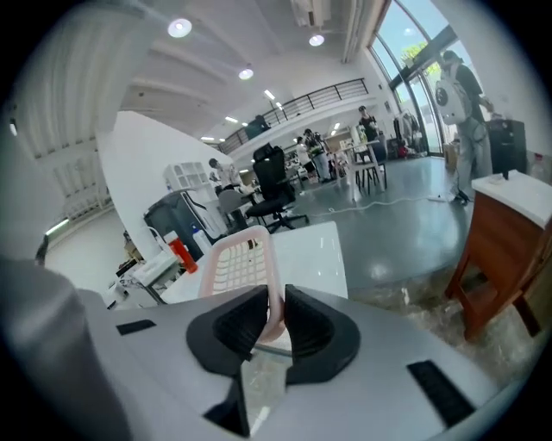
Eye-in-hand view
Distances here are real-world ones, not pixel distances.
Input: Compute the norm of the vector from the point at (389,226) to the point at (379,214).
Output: roughly 0.29 meters
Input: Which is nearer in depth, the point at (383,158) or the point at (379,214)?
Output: the point at (379,214)
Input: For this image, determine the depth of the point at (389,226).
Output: roughly 0.97 meters
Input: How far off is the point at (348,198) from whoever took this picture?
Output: roughly 1.92 meters
